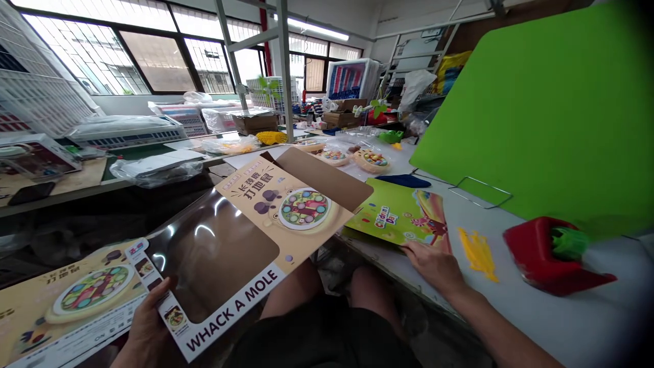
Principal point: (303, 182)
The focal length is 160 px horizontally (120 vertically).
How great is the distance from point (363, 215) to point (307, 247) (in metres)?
0.31

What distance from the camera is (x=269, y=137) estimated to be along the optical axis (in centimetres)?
112.5

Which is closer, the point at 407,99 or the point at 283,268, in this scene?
the point at 283,268

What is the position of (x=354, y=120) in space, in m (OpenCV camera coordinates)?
(0.491, -0.800, 1.536)

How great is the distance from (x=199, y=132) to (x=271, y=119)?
9.867 ft

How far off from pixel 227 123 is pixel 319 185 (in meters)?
2.19

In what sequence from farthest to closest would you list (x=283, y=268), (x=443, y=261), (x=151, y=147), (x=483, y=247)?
(x=151, y=147)
(x=483, y=247)
(x=443, y=261)
(x=283, y=268)

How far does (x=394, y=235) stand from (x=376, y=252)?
0.294 feet

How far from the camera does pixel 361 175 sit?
2.336 ft

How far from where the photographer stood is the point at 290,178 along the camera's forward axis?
328mm

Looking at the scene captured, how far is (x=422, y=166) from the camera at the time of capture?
76.7 cm

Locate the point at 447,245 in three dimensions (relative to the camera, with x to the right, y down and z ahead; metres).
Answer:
(0.380, 0.221, 0.420)

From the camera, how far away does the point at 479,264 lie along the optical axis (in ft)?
1.23

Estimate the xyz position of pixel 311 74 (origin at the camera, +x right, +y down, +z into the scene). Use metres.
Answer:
(0.218, -4.268, 4.698)

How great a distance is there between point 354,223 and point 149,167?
0.96 meters

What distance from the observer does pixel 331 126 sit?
5.004 feet

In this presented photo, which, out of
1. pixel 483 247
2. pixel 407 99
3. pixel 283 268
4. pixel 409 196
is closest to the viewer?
pixel 283 268

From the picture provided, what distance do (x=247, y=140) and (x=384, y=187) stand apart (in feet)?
2.77

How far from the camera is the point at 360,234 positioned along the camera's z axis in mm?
443

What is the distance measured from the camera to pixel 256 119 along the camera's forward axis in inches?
50.67

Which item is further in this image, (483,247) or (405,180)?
(405,180)

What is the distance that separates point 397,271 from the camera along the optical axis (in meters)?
0.36

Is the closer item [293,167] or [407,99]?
[293,167]
